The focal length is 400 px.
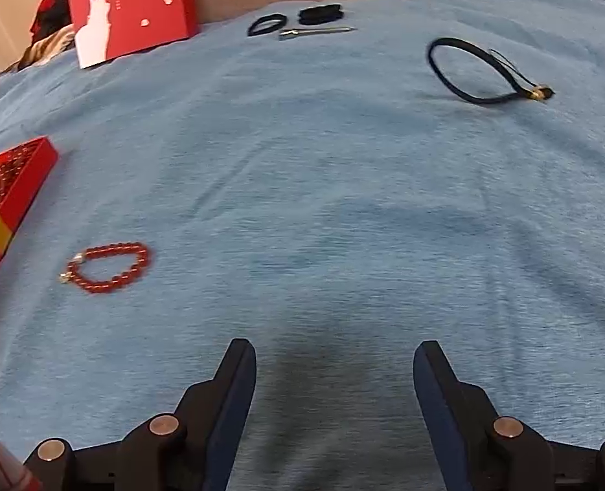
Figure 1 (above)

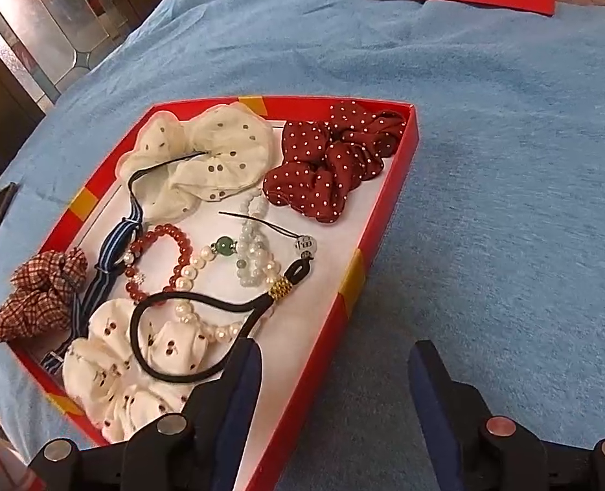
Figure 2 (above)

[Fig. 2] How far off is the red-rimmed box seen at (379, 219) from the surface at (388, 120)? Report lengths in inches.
about 2.6 inches

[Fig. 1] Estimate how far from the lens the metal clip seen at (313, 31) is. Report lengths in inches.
about 15.2 inches

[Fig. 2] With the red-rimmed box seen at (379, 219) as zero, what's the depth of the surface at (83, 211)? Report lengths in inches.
about 4.3 inches

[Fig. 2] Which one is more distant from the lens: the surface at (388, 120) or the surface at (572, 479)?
the surface at (388, 120)

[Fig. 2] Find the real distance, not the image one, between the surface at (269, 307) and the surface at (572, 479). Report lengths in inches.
about 6.8 inches

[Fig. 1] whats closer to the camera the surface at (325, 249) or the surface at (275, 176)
the surface at (325, 249)

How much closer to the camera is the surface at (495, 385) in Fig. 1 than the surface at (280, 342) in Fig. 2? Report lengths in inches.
2.5 inches

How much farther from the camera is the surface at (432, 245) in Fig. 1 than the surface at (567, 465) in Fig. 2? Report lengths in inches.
5.2 inches

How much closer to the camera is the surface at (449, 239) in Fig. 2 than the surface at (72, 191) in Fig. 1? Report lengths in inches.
4.6 inches

